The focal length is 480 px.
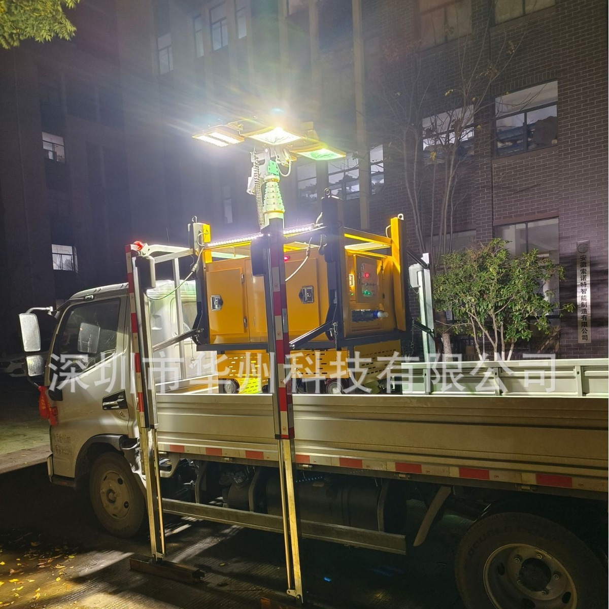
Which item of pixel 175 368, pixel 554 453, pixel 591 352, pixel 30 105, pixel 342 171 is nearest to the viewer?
pixel 554 453

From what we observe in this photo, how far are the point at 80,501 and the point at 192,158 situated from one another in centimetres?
1662

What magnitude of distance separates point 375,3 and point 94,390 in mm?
13186

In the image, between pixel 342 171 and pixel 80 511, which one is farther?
pixel 342 171

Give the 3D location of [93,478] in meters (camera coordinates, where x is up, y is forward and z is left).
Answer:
(-1.83, 5.06, 2.22)

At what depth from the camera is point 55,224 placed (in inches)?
918

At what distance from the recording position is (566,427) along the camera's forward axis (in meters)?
2.50

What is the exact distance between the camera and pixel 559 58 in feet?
35.5

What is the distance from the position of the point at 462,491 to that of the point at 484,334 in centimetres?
740

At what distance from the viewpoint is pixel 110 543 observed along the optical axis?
493cm

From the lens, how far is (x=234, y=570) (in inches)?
164

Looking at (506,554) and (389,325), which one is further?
(389,325)

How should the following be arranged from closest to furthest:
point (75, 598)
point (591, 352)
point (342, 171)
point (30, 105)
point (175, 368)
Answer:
point (75, 598)
point (175, 368)
point (591, 352)
point (342, 171)
point (30, 105)

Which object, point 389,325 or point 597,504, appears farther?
point 389,325

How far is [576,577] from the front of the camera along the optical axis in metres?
2.65

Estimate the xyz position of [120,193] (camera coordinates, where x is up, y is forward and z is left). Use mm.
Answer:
(5900, 25500, 9770)

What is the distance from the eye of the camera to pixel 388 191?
522 inches

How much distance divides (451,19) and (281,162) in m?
11.3

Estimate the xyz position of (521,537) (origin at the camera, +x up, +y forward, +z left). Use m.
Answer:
(-1.36, 2.81, -1.27)

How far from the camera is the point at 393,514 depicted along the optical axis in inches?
138

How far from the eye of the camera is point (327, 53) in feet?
48.0

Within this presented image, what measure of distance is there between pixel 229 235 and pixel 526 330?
12502mm

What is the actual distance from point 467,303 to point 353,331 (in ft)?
17.9
